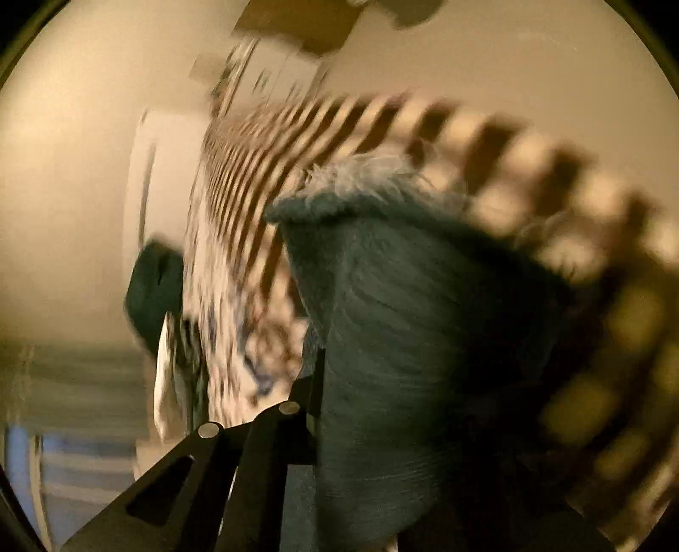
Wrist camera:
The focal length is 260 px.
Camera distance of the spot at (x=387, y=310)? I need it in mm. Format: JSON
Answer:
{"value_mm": 76}
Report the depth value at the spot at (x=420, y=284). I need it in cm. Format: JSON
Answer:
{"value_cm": 7.3}
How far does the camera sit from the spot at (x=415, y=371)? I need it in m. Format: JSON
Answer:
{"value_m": 0.068}
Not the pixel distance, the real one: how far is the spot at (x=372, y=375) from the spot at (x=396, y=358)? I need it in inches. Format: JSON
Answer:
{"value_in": 0.3}
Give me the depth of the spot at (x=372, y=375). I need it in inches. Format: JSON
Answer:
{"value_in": 2.8}
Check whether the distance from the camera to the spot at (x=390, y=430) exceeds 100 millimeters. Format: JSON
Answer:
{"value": false}
